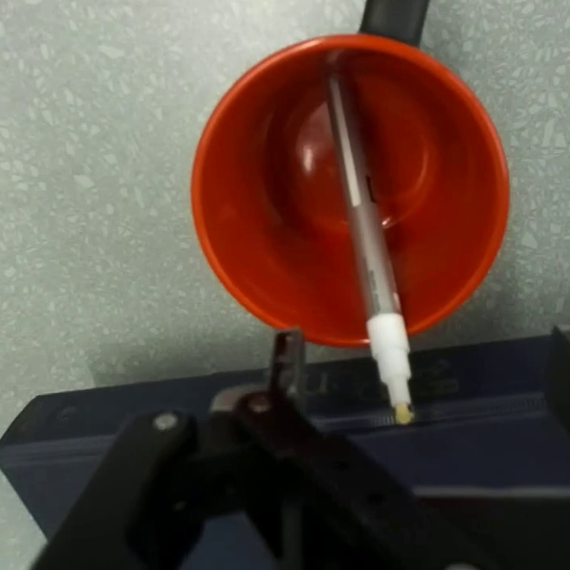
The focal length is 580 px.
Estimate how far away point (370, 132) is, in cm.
22.6
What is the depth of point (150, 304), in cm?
27.8
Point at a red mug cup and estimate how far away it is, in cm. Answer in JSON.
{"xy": [268, 199], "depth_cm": 21.5}
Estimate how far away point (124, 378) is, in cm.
29.6
